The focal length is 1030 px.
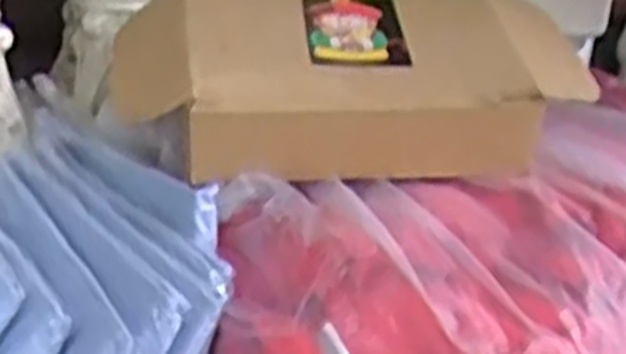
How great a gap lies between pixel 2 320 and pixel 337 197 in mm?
245

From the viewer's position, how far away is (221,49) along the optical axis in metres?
0.772

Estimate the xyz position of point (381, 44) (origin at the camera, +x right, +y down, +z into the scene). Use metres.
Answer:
(0.054, -0.104, 0.812)

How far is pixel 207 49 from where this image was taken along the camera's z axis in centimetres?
77.1

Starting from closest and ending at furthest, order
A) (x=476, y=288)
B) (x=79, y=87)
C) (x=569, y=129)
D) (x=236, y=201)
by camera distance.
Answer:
(x=476, y=288) → (x=236, y=201) → (x=569, y=129) → (x=79, y=87)

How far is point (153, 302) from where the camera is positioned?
0.681 m

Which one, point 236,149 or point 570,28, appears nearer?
point 236,149

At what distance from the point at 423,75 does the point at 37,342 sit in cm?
33.8

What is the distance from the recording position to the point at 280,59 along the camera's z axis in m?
0.775

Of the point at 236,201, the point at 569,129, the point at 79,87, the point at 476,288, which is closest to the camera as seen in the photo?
the point at 476,288

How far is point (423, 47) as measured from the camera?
2.659 ft

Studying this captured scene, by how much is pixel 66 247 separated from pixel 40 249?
2.0cm

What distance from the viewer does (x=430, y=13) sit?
33.65 inches

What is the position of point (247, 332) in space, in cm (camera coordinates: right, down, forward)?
(-4.3, 10.3, 69.1)

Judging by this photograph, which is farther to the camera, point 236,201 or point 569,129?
point 569,129

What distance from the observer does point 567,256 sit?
0.729 meters

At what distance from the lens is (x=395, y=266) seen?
0.694 meters

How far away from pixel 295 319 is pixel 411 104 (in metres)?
0.191

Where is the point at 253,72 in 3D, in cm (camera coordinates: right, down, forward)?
(-4.3, -7.6, 75.9)

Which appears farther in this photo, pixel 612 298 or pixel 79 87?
pixel 79 87

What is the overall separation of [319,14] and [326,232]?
0.218 metres

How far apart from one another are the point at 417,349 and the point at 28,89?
46.3 centimetres

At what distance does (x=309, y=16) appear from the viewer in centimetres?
85.3
